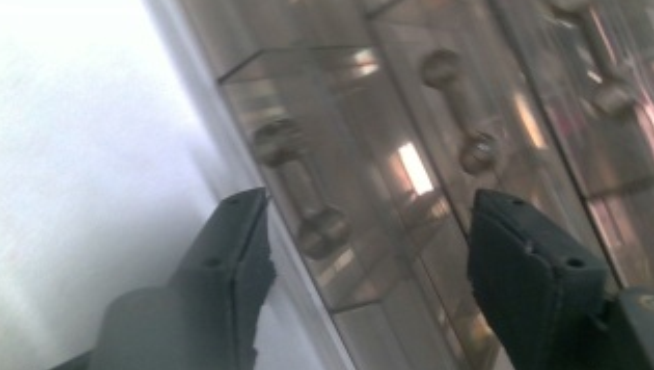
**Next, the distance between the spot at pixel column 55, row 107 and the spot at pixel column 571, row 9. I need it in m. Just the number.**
0.114

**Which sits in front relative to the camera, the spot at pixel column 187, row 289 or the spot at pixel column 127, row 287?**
spot at pixel column 187, row 289

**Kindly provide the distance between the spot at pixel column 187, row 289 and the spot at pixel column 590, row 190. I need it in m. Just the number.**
0.100

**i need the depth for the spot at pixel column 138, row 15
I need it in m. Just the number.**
0.116

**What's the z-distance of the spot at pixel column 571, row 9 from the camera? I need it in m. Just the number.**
0.103

